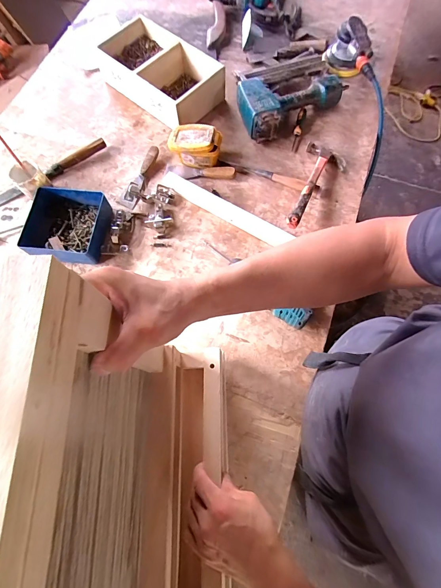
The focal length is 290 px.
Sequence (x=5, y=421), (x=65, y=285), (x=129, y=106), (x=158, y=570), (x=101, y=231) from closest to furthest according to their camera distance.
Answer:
(x=5, y=421), (x=65, y=285), (x=158, y=570), (x=101, y=231), (x=129, y=106)

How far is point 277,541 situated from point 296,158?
734 mm

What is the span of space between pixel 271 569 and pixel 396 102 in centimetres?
242.9

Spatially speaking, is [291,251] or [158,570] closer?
[291,251]

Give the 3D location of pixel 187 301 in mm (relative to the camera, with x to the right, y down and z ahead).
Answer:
(-30, 7, 266)

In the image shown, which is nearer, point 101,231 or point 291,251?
point 291,251

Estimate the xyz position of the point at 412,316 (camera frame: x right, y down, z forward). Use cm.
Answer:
(25.4, 3.0, 38.8)

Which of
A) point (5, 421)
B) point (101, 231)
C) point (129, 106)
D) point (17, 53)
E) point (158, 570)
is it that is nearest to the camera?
point (5, 421)

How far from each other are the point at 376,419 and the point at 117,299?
0.276 metres

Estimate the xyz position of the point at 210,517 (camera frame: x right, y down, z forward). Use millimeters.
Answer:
(-12, 261, 342)

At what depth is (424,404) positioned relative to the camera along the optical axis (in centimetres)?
25.8

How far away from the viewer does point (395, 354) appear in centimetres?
31.9

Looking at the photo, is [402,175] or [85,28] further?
[402,175]

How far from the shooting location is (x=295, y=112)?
0.747m

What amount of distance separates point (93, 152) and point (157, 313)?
66.5cm

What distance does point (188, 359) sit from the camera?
0.508 m

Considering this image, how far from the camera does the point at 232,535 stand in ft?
1.093

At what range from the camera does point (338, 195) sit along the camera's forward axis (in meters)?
0.684

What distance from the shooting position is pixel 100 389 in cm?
25.3

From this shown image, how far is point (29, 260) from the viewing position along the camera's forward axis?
16.0 cm

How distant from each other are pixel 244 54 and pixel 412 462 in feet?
3.439

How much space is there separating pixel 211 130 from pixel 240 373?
529mm

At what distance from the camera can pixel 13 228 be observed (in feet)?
2.204
